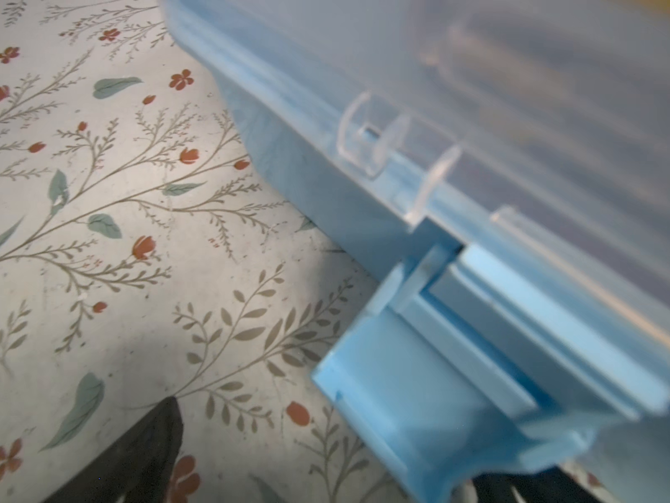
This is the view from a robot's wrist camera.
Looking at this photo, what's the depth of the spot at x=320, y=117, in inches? The depth is 2.4 inches.
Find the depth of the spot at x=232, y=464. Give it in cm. 10.0 centimeters.
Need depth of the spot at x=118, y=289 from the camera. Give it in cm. The depth is 12.5 centimeters.
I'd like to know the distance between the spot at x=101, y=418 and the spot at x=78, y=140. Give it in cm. They're about 14.8 centimeters apart.
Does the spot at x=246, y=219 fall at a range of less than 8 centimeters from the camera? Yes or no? No
